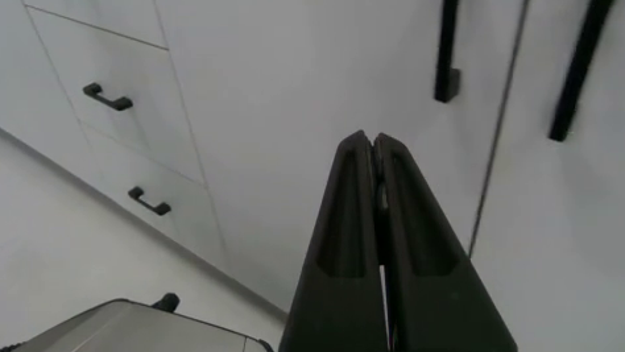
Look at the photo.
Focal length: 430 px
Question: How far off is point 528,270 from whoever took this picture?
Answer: About 37.0 cm.

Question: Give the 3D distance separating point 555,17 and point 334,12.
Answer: They're about 16.3 cm apart.

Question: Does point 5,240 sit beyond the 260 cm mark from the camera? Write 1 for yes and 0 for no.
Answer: 0

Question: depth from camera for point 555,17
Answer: Close to 24.6 cm.

